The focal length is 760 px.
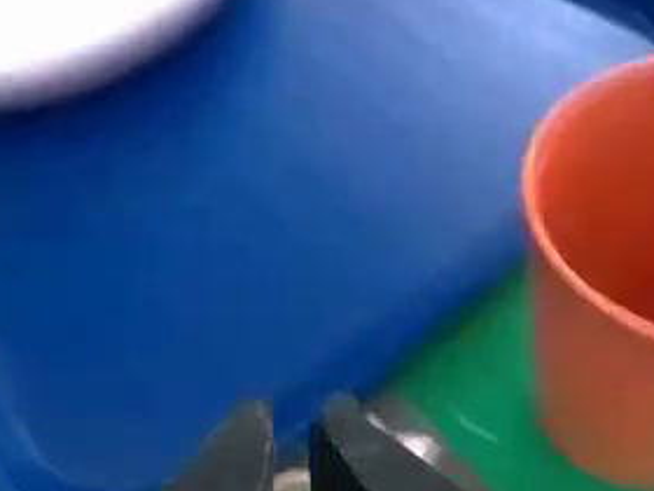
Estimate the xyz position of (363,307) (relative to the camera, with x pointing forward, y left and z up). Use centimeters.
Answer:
(28.4, -1.2, -2.3)

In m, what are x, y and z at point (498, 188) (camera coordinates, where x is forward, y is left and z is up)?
(0.310, -0.066, 0.022)

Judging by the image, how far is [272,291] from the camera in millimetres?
293

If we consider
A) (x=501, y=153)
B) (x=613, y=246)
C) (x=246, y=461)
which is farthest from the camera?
(x=501, y=153)

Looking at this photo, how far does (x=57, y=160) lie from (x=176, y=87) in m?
0.067

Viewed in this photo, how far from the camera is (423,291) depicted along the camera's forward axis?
28.4cm

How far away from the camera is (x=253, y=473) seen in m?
0.078

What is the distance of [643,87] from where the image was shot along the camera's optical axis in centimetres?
19.7

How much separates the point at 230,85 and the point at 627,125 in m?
0.208

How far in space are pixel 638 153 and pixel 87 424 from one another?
19.8cm

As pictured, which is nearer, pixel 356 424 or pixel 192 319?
pixel 356 424

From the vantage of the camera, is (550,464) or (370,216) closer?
(550,464)

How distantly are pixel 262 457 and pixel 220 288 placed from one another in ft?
0.709

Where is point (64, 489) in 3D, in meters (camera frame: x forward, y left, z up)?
(0.251, 0.092, -0.085)

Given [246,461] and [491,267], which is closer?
[246,461]

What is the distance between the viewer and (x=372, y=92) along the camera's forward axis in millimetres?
352

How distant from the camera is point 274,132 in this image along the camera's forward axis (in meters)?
0.344

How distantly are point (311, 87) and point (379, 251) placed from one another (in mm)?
100

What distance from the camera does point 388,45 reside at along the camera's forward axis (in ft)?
1.213

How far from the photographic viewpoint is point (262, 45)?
0.380m

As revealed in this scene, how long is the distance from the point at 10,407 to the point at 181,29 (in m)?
0.197

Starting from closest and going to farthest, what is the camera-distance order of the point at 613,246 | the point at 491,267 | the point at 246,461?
the point at 246,461 → the point at 613,246 → the point at 491,267

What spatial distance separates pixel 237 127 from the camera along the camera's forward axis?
0.348 m
